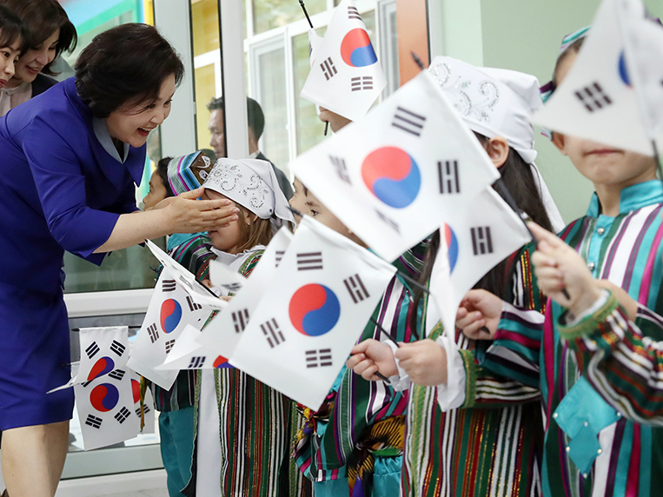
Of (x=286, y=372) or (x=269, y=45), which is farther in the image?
(x=269, y=45)

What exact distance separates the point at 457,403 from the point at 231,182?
127 centimetres

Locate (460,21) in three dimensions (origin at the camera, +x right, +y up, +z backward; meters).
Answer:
(0.61, 1.06, -4.17)

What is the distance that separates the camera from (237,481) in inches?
84.8

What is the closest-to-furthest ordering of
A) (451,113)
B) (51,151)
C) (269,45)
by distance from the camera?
(451,113) → (51,151) → (269,45)

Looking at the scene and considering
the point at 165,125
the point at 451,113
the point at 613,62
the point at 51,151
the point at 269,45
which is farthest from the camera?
the point at 269,45

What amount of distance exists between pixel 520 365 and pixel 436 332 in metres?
0.19

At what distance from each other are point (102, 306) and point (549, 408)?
8.60 feet

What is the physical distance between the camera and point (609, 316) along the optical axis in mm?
858

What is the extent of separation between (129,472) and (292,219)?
170cm

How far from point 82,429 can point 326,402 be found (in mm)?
794

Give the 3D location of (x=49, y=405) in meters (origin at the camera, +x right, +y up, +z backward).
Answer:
(-0.65, -0.36, -2.06)

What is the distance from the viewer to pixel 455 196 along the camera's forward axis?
3.22ft

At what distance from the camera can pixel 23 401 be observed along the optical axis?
2021 millimetres

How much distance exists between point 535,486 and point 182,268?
881 millimetres

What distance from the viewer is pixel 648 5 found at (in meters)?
4.19

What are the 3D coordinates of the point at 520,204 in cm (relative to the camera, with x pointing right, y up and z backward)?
(29, 7, -136)

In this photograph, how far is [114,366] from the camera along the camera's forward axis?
2313mm

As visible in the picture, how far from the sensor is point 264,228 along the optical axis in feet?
7.77

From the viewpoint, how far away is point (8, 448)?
2022mm

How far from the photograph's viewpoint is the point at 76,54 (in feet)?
11.6

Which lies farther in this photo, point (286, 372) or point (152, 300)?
point (152, 300)

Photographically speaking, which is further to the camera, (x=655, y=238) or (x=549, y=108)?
(x=655, y=238)
